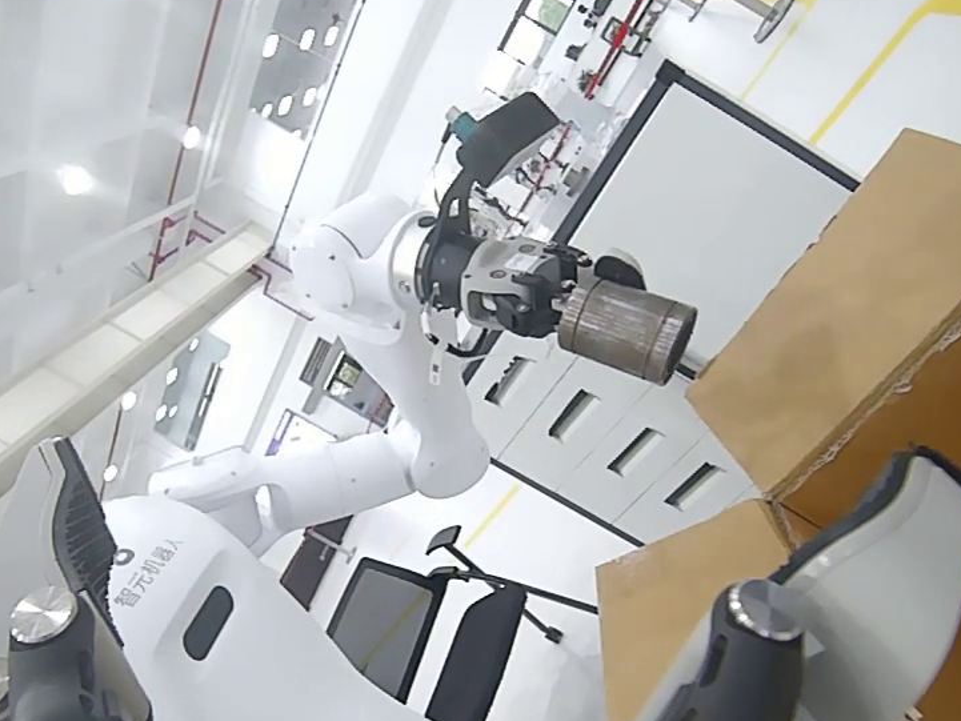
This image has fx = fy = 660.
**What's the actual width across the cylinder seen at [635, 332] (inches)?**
2 in

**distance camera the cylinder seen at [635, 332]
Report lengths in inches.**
16 in

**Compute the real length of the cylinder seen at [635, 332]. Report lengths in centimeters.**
8 cm

